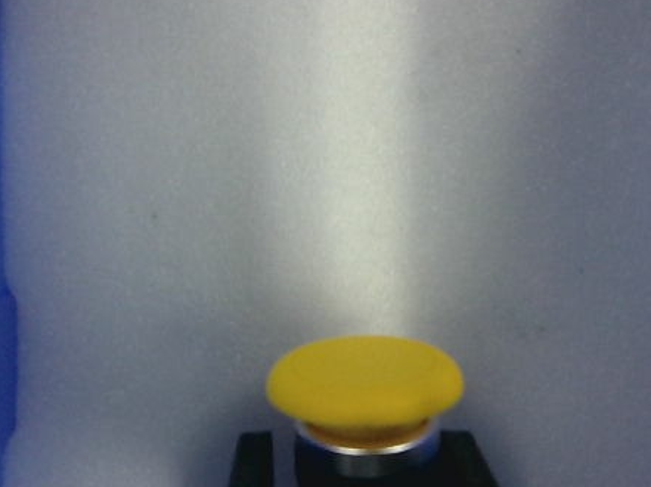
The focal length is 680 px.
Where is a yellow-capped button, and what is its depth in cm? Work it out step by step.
Pixel: (365, 390)
Edges: (267, 390), (462, 390)
Size in the image = 462 − 267 = 195 px
Physical size ≈ 4.5 cm
Distance from the camera = focal length × physical size ÷ size in the image = 680 × 4.5 ÷ 195 = 15.7 cm
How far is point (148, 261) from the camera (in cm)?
16.3
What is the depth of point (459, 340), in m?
0.17
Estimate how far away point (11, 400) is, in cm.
16.0
